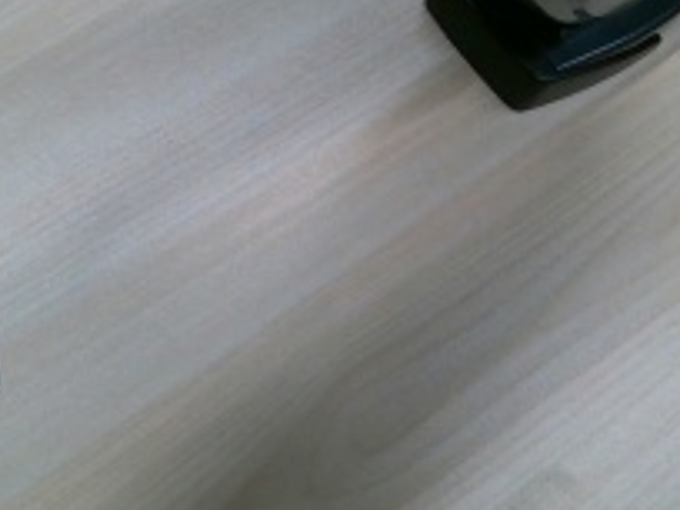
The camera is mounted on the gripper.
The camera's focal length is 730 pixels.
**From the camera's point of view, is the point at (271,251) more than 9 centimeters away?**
yes

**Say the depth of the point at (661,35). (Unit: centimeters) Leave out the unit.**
21.5

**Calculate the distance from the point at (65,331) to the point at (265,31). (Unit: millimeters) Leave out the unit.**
95

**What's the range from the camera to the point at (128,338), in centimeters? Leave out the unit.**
16.5

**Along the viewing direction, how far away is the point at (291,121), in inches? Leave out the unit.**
7.4

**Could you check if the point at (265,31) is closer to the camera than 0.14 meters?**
no

